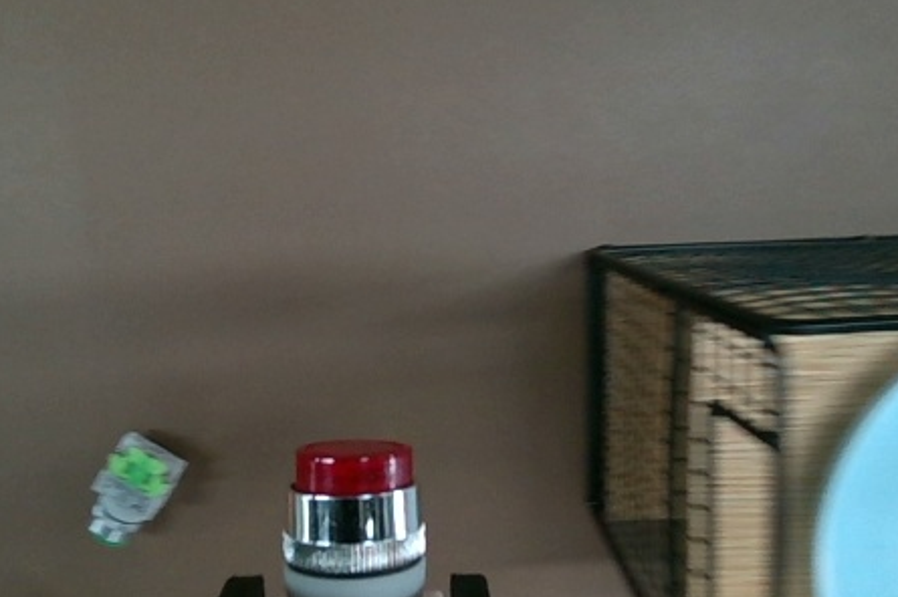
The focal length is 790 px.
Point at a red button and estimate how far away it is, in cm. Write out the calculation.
Pixel: (348, 466)
Opposite edges: (297, 467), (410, 467)
Apparent size = 410 - 297 = 113 px
Actual size ≈ 2.2 cm
Depth = focal length · actual size / apparent size = 790 · 2.2 / 113 = 15.4 cm
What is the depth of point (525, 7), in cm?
42.0
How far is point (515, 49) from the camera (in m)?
0.42
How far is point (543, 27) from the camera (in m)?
0.42
